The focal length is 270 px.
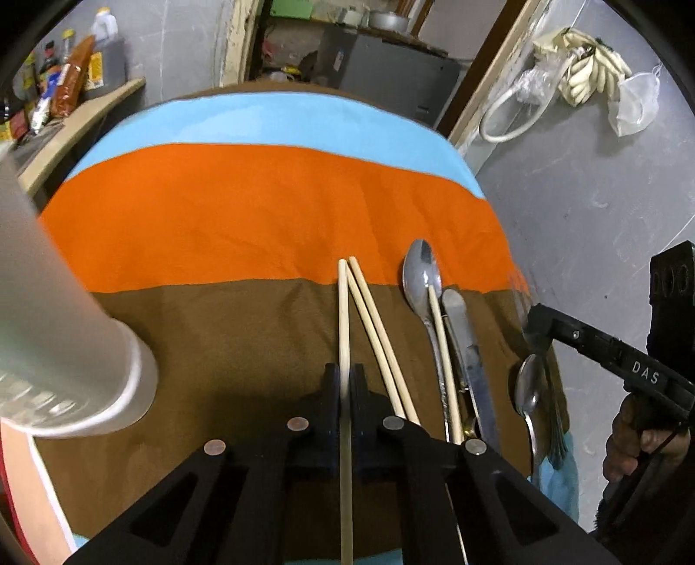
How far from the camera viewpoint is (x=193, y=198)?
164 millimetres

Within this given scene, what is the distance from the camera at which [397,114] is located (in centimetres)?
33.9

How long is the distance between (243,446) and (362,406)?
4.3 cm

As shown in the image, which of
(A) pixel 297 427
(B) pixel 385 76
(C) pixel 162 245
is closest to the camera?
(A) pixel 297 427

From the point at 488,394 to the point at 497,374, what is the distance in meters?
0.025

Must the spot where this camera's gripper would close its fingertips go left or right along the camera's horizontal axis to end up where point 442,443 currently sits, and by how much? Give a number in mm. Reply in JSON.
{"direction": "right", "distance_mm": 31}

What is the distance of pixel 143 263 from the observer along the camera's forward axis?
135 millimetres

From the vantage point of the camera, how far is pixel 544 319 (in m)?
0.147

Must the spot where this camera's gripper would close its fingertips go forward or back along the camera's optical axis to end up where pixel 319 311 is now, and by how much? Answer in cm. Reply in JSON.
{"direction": "forward", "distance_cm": 2.5}

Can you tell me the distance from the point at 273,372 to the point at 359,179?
184 mm

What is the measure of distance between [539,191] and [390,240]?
701mm

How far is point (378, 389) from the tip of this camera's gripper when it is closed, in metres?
0.024

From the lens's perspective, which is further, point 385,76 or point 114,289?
point 385,76

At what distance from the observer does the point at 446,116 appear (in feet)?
2.343

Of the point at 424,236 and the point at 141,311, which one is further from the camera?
the point at 424,236

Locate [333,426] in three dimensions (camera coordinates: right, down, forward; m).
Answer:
(-0.003, 0.039, 0.078)

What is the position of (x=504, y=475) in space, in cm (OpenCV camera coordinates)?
(4.4, 4.7, 5.2)

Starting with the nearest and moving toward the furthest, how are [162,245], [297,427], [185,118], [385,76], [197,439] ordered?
[297,427]
[197,439]
[162,245]
[185,118]
[385,76]

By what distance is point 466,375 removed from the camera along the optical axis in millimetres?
152

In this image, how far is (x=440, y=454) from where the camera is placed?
6.7cm

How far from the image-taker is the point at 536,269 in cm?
62.4

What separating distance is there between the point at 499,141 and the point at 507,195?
0.183 metres

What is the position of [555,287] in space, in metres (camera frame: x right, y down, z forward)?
(0.580, -0.044, 0.561)

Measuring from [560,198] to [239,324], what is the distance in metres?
0.799

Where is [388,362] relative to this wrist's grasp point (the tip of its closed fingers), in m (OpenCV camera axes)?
(0.025, -0.001, 0.016)

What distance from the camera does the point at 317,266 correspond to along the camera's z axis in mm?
171

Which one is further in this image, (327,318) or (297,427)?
(327,318)
